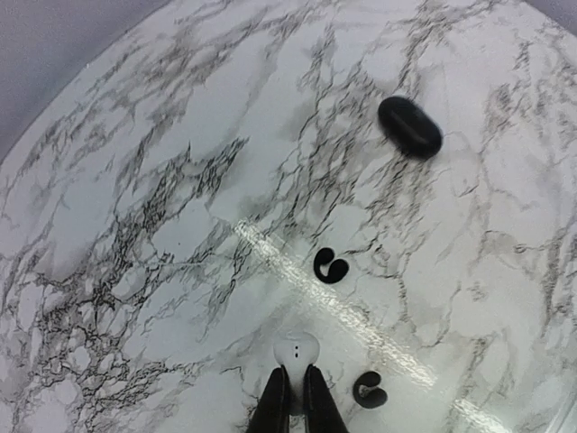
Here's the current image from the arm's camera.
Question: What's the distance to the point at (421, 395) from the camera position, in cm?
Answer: 18.6 cm

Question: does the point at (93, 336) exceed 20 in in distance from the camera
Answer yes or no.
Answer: no

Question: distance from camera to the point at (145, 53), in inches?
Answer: 13.1 in

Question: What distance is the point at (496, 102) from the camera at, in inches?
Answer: 10.4 in

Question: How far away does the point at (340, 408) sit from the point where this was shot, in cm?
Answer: 18.9 cm

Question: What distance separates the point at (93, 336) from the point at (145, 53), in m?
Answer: 0.347 m

